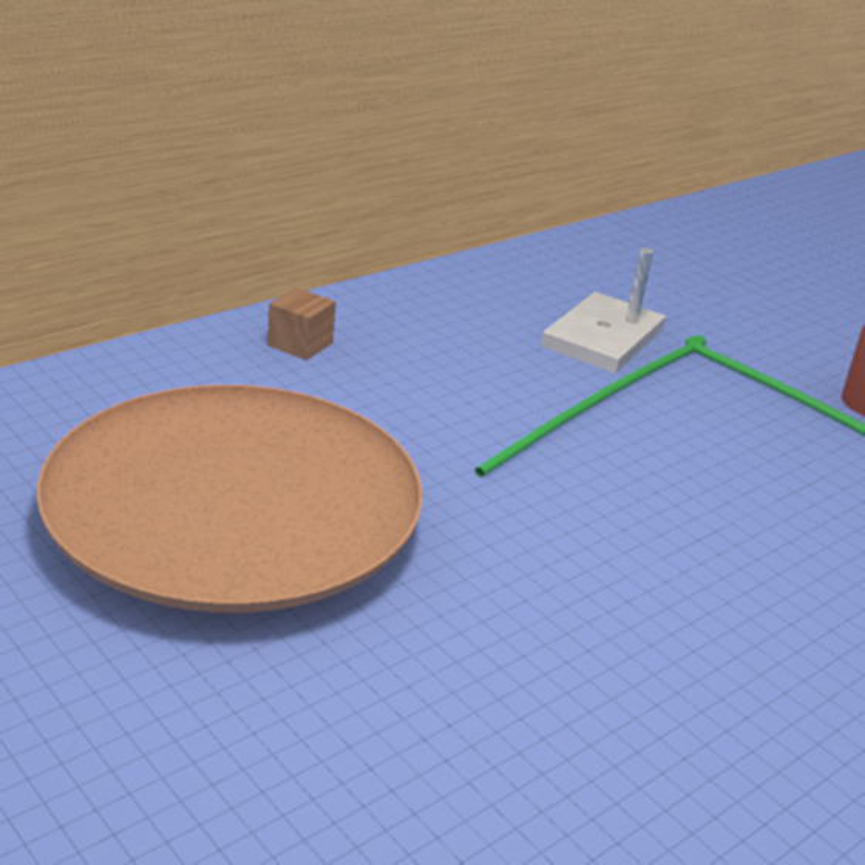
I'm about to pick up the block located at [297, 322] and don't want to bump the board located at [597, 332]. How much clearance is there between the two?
145 millimetres
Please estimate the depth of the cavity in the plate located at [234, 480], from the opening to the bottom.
19 millimetres
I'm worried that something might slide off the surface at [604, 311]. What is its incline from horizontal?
0 deg
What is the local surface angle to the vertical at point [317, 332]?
0 deg
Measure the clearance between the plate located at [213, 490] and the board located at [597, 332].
195 millimetres
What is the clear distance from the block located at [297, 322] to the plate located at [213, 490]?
81 millimetres
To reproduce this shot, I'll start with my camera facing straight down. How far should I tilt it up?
58 deg
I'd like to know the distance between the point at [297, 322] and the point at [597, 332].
212 millimetres
